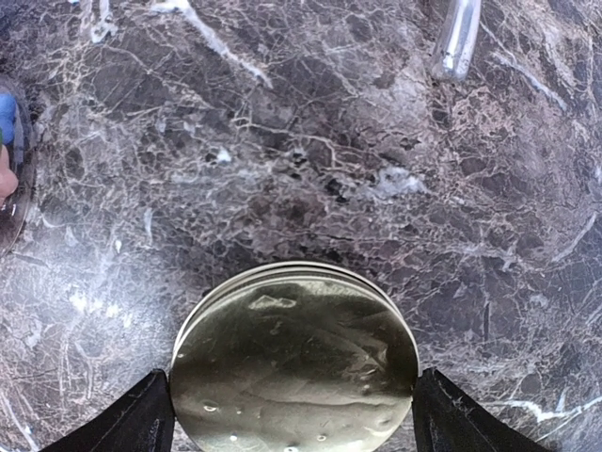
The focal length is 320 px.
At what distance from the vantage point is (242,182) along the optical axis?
9.5 centimetres

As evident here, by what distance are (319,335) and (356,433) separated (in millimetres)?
42

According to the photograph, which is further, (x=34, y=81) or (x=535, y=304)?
(x=535, y=304)

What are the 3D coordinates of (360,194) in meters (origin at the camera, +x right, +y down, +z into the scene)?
(0.021, -0.010, 0.099)

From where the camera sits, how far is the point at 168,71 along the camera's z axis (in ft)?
0.29

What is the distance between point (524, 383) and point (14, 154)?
0.24m

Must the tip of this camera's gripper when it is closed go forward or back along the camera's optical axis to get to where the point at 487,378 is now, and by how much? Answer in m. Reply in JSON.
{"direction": "forward", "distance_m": 0.018}

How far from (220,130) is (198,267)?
0.04m

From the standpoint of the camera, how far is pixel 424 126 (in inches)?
3.86

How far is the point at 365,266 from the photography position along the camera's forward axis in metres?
0.10

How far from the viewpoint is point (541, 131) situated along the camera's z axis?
0.10m

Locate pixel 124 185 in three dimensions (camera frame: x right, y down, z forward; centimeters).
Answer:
(-5.3, -1.3, 9.2)

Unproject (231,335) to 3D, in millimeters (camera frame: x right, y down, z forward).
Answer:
(-17, 31, 87)

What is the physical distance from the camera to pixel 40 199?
0.294ft

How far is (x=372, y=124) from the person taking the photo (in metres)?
0.10

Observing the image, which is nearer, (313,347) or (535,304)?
(313,347)

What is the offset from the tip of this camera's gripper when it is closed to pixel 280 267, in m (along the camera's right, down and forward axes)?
(-0.004, -0.040, 0.001)

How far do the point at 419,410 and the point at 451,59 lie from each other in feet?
0.37

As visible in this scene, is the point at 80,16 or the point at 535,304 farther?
the point at 535,304

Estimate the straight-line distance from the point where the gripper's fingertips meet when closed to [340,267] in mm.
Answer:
42

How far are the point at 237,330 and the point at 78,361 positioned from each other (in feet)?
0.23

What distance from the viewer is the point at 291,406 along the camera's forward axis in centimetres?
9.0

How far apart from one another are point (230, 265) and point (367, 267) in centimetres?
4.3

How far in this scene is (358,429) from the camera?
0.09 meters

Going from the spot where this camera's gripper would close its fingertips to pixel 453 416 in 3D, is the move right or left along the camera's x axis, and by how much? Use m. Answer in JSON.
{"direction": "right", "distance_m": 0.042}
